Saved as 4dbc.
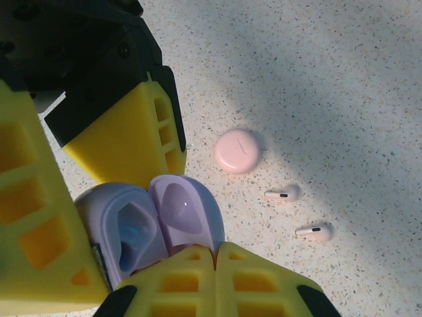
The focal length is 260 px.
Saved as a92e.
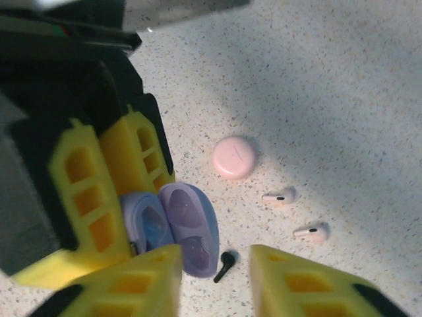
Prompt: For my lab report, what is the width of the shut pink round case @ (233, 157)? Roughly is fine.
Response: 49 mm or so.

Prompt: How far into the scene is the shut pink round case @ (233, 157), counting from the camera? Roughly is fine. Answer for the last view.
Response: Roughly 279 mm.

